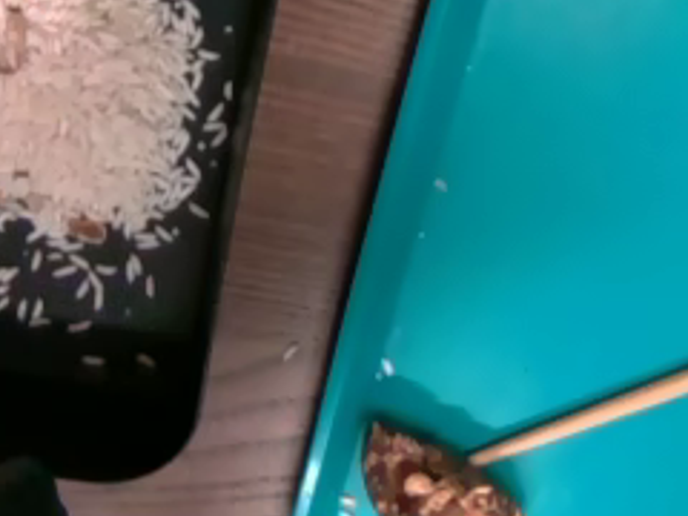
From the camera's point of view, is the spot at pixel column 75, row 190 more than 15 in away?
A: No
B: Yes
Answer:
A
Tell me how far into the scene the scrap located at column 442, row 497 sits, measured from the camera.
A: 8.3 in
B: 17.2 in
C: 12.0 in
Answer:
C
Compute the depth of the spot at pixel column 399, row 107 in camera coordinates.
A: 10.6 in
B: 5.2 in
Answer:
A
What distance is there between the scrap located at column 442, row 497 and the spot at pixel column 477, row 27?
A: 5.8 in
B: 2.9 in
Answer:
A
Distance from camera to the spot at pixel column 540, row 38: does it exceed 7 in?
A: Yes
B: No
Answer:
A
Tell me the distance from the viewpoint to the spot at pixel column 477, row 27.
A: 5.6 in
B: 10.7 in
Answer:
B
camera to the spot at pixel column 652, row 78 distance pls
A: 16.3 in
B: 10.8 in
Answer:
B
